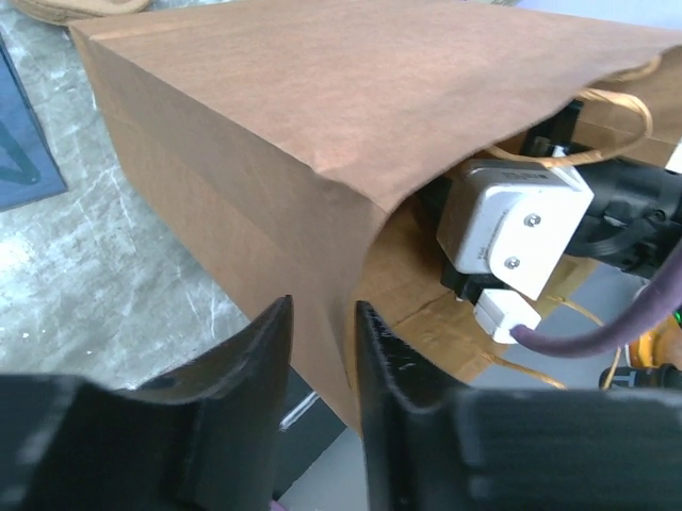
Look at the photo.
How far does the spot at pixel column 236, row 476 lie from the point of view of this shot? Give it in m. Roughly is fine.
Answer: about 0.07 m
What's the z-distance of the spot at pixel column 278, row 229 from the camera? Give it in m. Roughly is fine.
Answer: about 0.15 m
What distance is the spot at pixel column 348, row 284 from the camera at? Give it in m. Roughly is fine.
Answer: about 0.12 m
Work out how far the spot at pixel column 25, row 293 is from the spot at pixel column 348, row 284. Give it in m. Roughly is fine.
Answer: about 0.31 m
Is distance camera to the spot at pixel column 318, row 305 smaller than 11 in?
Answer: yes
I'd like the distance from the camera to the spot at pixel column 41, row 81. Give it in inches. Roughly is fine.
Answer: about 13 in
